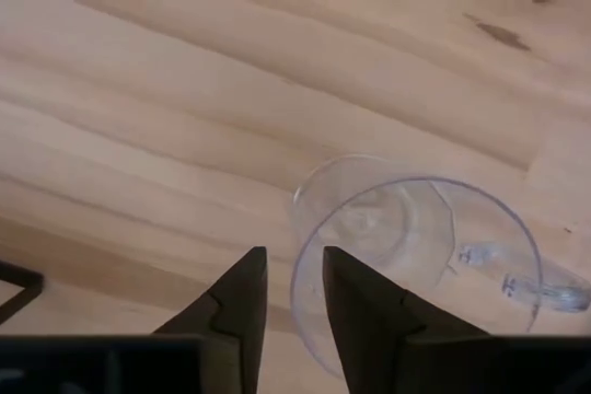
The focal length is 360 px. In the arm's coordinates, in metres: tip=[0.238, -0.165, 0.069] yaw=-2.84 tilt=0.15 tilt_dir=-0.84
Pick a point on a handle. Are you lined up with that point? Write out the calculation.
Handle: pixel (532, 290)
Spot straight below the gripper: (297, 197)
Gap right in the image ≈ 0.135 m
Gap up in the image ≈ -0.053 m
Image right, in the arm's axes = (cos(yaw), sin(yaw)) = (cos(-2.84), sin(-2.84)) = (-0.955, -0.297)
Image up, in the arm's axes = (-sin(yaw), cos(yaw)) = (0.297, -0.955)
Move = gap right × image right + gap up × image up = 0.135 × (-0.955, -0.297) + (-0.053) × (0.297, -0.955) = (-0.145, 0.011) m
Goal = tip + move = (0.238, -0.165) + (-0.145, 0.011) = (0.093, -0.154) m
Length of the move = √((-0.145)² + 0.011²) = 0.145 m
Lined up (within 0.02 m)? 0.145 ≥ 0.02, so no
